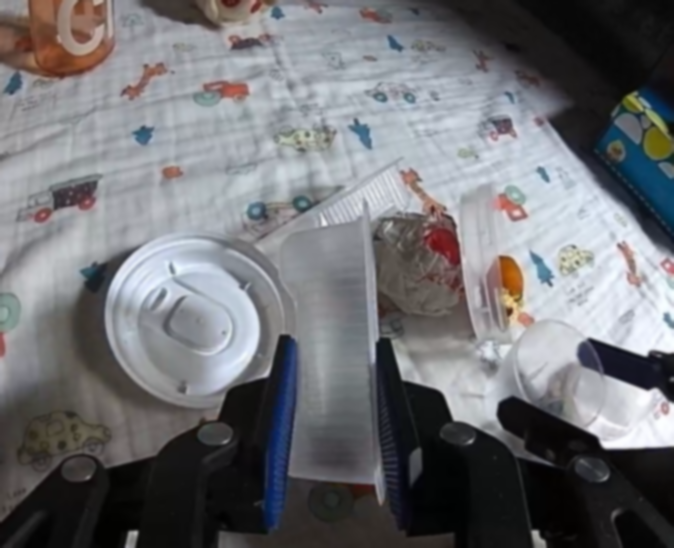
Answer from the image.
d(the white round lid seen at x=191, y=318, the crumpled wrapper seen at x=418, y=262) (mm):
120
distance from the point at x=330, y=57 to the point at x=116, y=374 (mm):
329
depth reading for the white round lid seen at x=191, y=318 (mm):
222
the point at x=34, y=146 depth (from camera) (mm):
247
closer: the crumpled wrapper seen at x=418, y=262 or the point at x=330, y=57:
crumpled wrapper seen at x=418, y=262
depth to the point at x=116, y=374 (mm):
199
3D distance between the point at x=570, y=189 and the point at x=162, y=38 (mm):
403
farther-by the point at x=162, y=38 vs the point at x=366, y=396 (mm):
220
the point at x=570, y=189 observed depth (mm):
381
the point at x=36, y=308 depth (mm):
201
